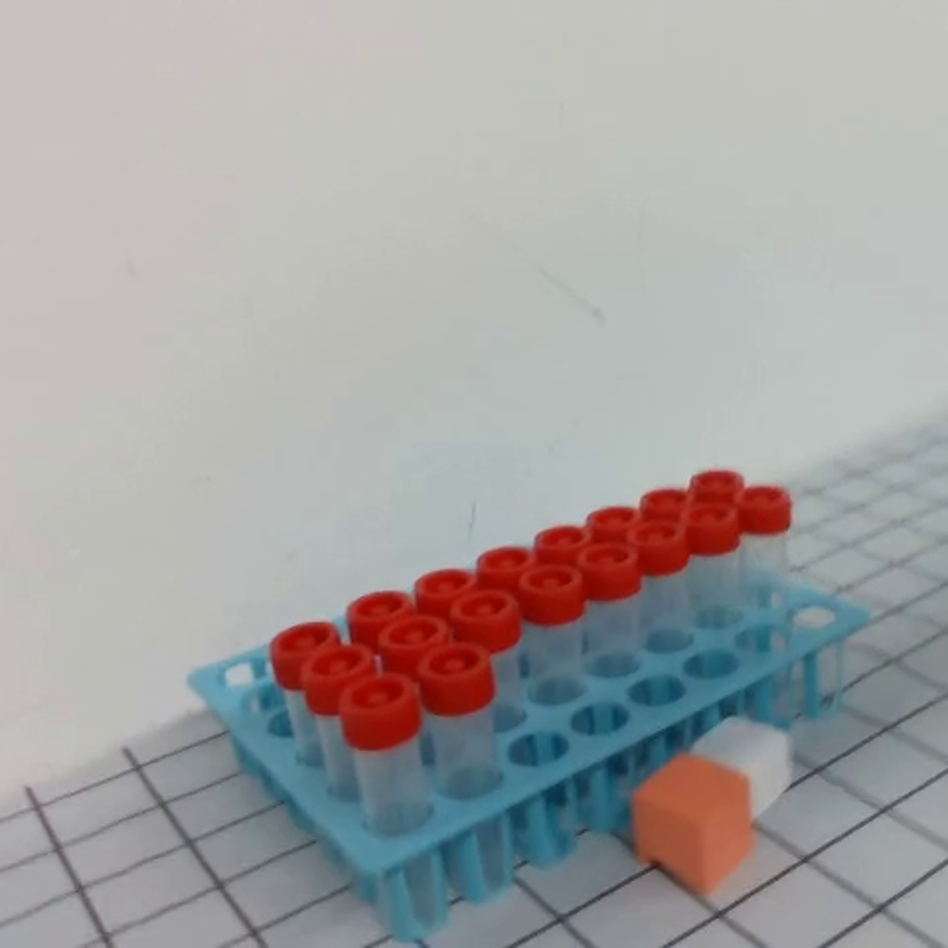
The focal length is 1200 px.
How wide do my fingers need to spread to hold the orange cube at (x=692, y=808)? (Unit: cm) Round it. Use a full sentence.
The orange cube at (x=692, y=808) has a width of 6 cm.
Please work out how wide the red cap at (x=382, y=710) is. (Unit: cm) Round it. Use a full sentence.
Edge to edge, the red cap at (x=382, y=710) spans 3 cm.
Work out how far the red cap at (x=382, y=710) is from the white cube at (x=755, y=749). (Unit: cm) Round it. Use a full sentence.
As the crow flies, the red cap at (x=382, y=710) to the white cube at (x=755, y=749) is 17 cm.
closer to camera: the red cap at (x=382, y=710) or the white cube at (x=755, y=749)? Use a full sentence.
For the red cap at (x=382, y=710) versus the white cube at (x=755, y=749), closer to the camera is the red cap.
